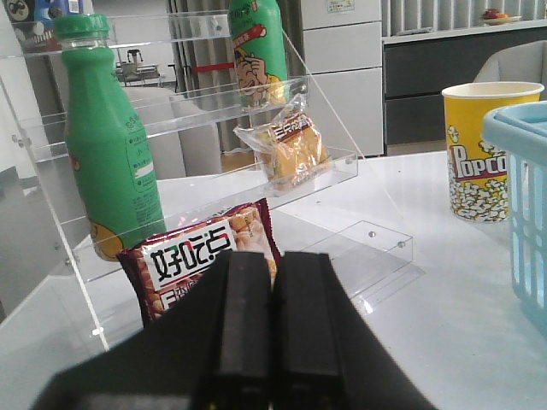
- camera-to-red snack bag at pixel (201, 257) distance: 35.8 centimetres
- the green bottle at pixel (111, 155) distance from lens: 34.4 centimetres
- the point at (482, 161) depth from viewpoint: 54.8 centimetres
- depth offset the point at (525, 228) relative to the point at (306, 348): 28.9 centimetres
